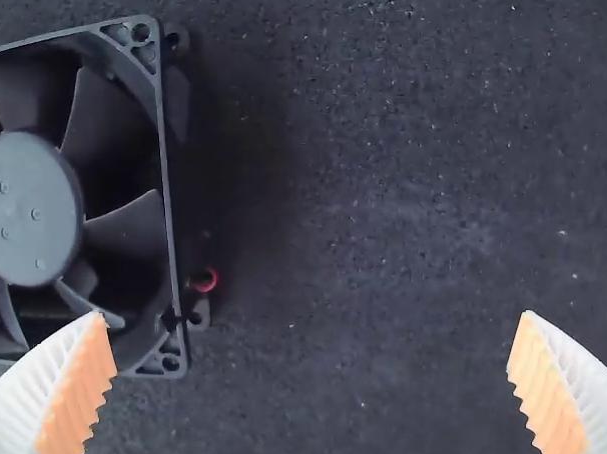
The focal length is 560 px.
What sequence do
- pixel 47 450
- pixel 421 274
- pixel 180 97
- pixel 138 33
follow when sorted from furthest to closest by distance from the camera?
pixel 421 274
pixel 180 97
pixel 138 33
pixel 47 450

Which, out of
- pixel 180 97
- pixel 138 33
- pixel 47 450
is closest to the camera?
pixel 47 450

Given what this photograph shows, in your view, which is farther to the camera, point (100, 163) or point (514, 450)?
point (514, 450)

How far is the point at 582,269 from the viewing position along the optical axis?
0.159 m

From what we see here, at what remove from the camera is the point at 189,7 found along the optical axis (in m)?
0.145

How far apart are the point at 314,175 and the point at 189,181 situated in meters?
0.035

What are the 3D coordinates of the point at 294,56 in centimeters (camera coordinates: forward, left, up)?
(14.8, 0.2, 4.8)

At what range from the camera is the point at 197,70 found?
0.150m

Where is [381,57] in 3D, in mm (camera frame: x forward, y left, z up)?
(147, -22, 48)

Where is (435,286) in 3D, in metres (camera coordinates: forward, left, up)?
(0.163, -0.040, -0.018)

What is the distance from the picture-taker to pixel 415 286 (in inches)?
6.45

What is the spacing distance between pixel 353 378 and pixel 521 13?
12.8 centimetres

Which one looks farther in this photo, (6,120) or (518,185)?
(518,185)

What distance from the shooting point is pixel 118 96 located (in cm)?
12.7

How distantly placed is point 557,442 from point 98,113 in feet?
0.424

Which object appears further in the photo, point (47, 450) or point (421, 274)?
point (421, 274)

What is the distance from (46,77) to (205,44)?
0.156 ft

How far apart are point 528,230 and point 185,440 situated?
0.139 m

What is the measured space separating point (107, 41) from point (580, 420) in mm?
130

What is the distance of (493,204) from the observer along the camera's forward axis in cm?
15.6

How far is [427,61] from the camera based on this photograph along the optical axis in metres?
0.146

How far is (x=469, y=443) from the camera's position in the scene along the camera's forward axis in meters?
0.179

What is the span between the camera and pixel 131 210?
0.430ft
